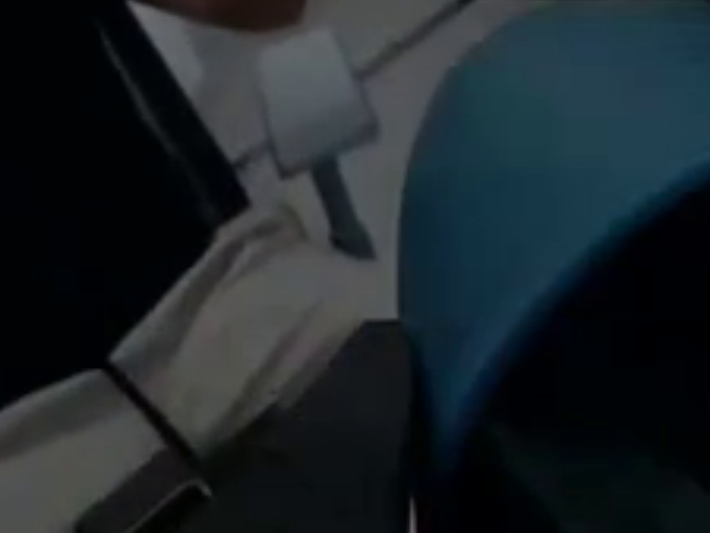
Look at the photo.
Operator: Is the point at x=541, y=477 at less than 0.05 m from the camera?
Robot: No.
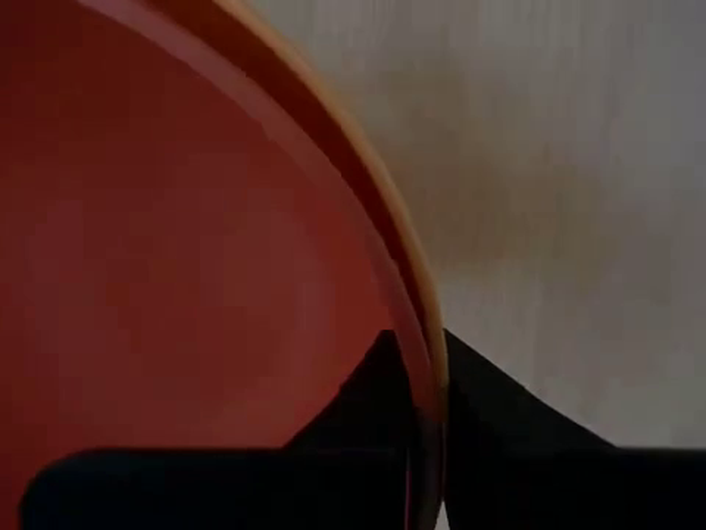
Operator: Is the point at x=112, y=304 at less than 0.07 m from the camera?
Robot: No.
